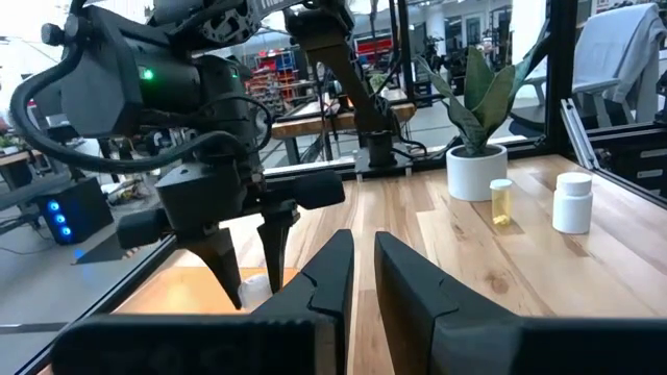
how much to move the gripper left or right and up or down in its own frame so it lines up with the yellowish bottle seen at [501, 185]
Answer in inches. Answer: Move 8.3 inches to the right and 3.7 inches down.
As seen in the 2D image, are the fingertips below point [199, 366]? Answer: No.
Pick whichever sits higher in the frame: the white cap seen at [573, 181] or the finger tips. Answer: The white cap seen at [573, 181] is higher in the frame.
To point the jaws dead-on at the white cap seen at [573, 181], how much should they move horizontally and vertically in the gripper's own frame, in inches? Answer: Aligning the claw with the white cap seen at [573, 181] in the gripper's own frame takes 10.9 inches to the right and 2.9 inches down.
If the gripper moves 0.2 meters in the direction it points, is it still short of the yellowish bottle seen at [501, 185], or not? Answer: yes
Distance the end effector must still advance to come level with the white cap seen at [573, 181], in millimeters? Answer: 290 millimeters forward.
